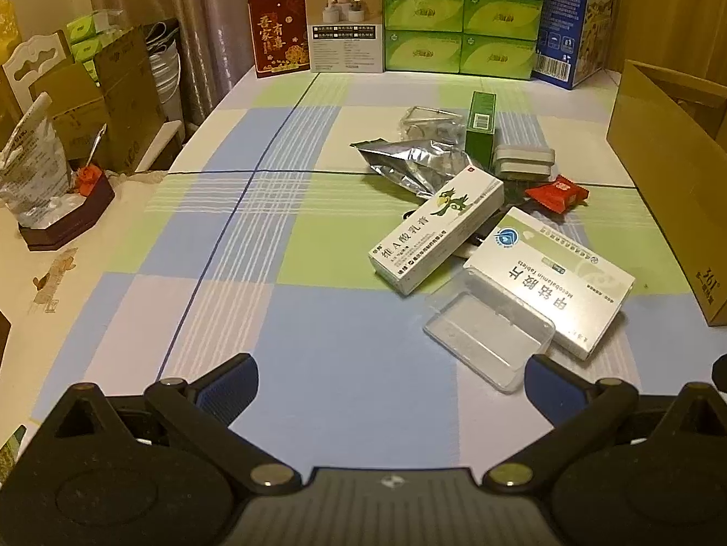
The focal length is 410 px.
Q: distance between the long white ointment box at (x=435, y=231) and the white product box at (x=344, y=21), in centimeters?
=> Looks like 47.4 centimeters.
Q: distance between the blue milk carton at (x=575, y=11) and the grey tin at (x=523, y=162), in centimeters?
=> Looks like 38.3 centimeters.
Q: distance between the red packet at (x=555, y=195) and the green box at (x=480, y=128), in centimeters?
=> Looks like 10.5 centimeters.
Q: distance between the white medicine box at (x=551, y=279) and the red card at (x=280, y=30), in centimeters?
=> Looks like 59.4 centimeters.
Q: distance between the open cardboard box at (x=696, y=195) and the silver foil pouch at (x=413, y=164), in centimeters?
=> Looks like 28.5 centimeters.
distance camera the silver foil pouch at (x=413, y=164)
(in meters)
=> It's 0.396 meters away.
